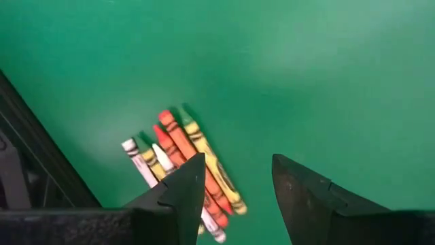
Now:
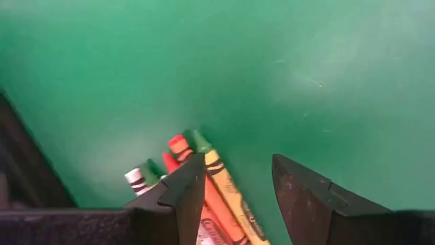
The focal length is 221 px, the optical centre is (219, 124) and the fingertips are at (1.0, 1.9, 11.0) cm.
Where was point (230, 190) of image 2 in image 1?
[208, 154]
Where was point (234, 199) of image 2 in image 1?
[211, 161]
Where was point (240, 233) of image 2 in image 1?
[216, 187]
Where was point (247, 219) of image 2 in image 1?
[221, 175]
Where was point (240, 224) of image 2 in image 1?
[215, 180]
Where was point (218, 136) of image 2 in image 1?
[199, 109]
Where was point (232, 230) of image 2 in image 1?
[209, 184]
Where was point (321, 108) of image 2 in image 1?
[283, 84]
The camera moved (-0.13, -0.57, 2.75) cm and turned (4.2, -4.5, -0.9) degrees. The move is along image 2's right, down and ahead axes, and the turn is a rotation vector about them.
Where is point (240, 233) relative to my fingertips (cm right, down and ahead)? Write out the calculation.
In image 1: (216, 187)
Lens distortion: small
Without the rotation = (216, 187) rotated by (-4.2, 4.5, 0.9) degrees = (232, 205)
Disparity in y = 205 - 233 = -28 px
Pixels from centre = 205 - 124 = 81 px
Depth = (focal length · move down - pixels from centre · move ahead) / disparity = (221 · (-0.57) - 81 · 2.75) / (-28) = (-125.97 - 222.75) / (-28) = -348.72 / (-28) = 12.5 cm
Right of the camera = (x - centre x) · depth / focal length = (240 - 219) · 12.5 / 221 = 1.2 cm
Down from the camera = (y - centre y) · depth / focal length = (233 - 124) · 12.5 / 221 = 6.2 cm
From the fingertips = (right, down, depth) - fingertips = (1.2, 6.2, 12.5) - (1.0, 1.9, 11.0) = (0.2, 4.3, 1.5) cm
Is that point where the fingertips would close? no
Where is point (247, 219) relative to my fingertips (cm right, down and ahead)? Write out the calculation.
In image 1: (221, 175)
Lens distortion: small
Without the rotation = (221, 175) rotated by (-4.2, 4.5, 0.9) degrees = (238, 193)
Disparity in y = 193 - 219 = -26 px
Pixels from centre = 193 - 124 = 69 px
Depth = (focal length · move down - pixels from centre · move ahead) / disparity = (221 · (-0.57) - 69 · 2.75) / (-26) = (-125.97 - 189.75) / (-26) = -315.72 / (-26) = 12.1 cm
Right of the camera = (x - centre x) · depth / focal length = (247 - 219) · 12.1 / 221 = 1.5 cm
Down from the camera = (y - centre y) · depth / focal length = (219 - 124) · 12.1 / 221 = 5.2 cm
From the fingertips = (right, down, depth) - fingertips = (1.5, 5.2, 12.1) - (1.0, 1.9, 11.0) = (0.5, 3.3, 1.1) cm
Is that point where the fingertips would close? no
